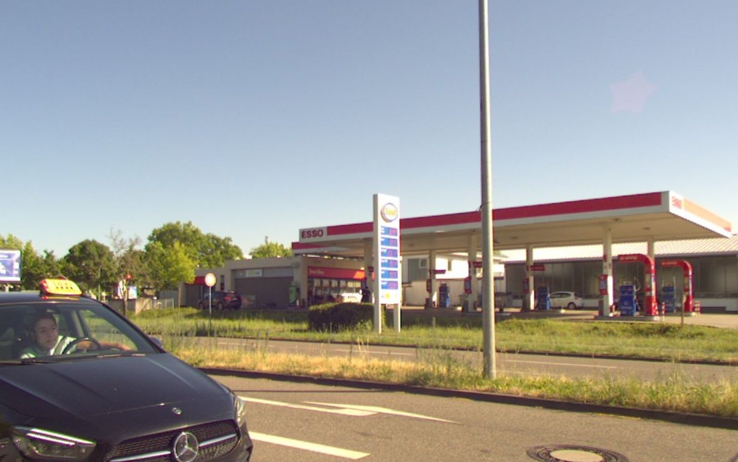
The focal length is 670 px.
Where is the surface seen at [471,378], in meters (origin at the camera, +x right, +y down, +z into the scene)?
(1.50, 2.14, 9.94)

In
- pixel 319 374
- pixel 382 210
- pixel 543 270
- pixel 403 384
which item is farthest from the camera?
pixel 543 270

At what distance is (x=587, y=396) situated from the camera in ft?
28.2

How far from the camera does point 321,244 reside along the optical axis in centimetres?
4701

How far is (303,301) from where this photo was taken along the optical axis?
53966 mm

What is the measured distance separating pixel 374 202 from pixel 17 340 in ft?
86.1

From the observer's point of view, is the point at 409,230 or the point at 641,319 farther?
the point at 409,230

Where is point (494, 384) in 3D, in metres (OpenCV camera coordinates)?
(1.76, 2.13, 9.51)

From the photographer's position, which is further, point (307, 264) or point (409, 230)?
point (307, 264)

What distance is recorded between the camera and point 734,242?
56470mm

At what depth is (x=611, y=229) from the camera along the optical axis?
122 feet

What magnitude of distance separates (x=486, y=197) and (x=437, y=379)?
2.72 metres

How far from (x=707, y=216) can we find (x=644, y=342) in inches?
682

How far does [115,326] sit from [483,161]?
627cm

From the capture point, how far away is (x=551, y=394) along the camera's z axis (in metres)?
8.92

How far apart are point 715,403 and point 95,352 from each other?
675 cm

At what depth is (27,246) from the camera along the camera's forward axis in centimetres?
6771

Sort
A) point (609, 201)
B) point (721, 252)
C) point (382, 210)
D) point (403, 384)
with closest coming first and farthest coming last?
point (403, 384) < point (382, 210) < point (609, 201) < point (721, 252)

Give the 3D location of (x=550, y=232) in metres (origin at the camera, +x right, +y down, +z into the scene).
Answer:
(10.76, 0.11, 41.14)

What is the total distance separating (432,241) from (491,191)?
3594 centimetres

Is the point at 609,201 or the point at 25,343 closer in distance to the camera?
the point at 25,343

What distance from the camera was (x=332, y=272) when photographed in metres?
57.9

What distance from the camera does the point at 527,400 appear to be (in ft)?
28.9
